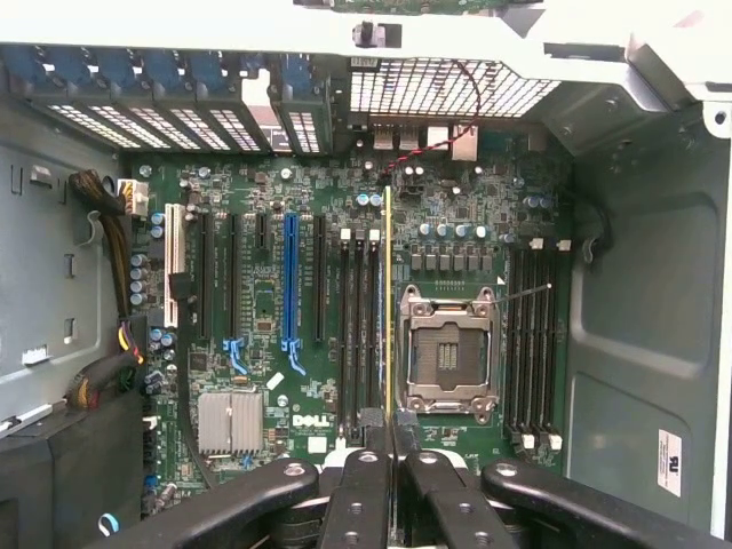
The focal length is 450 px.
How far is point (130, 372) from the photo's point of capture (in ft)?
0.957

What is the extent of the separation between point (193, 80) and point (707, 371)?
279 mm

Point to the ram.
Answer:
(388, 275)

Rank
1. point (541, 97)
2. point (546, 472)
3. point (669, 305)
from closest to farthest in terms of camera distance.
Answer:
point (546, 472) → point (669, 305) → point (541, 97)

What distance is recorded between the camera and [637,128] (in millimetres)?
224

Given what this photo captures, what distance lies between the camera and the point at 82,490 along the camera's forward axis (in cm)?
23.4

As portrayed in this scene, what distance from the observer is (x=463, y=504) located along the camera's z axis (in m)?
0.086

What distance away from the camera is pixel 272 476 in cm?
9.7

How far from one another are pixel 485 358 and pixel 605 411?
0.084 meters

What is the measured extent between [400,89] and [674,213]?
160 mm

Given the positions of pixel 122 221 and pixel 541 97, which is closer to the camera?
pixel 541 97

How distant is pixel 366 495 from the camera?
9.0cm

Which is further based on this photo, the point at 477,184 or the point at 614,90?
the point at 477,184

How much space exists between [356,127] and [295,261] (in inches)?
3.99

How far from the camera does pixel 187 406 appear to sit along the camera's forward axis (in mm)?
325

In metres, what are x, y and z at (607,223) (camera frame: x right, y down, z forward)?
(0.159, -0.037, 0.293)

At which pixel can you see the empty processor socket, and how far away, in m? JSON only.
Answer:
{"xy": [448, 348], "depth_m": 0.331}

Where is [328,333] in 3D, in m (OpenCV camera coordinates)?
(-0.026, 0.039, 0.330)

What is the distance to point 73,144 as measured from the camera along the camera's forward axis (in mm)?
263
